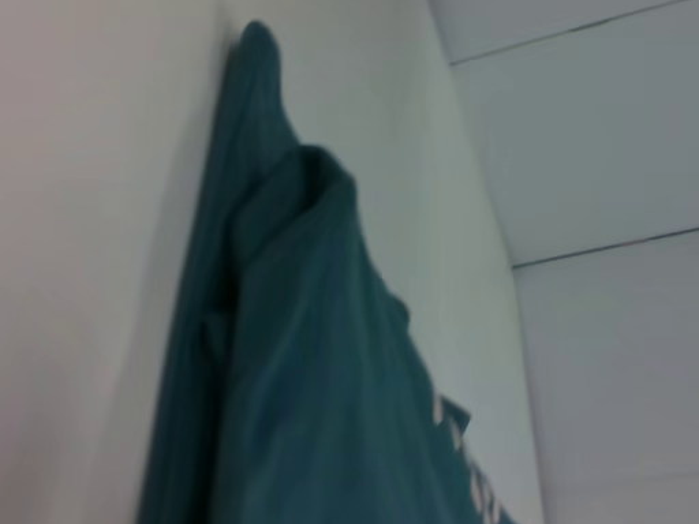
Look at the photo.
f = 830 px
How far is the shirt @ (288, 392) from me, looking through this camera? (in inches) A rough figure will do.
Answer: 9 in.
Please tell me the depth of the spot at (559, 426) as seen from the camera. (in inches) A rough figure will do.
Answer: 42 in.
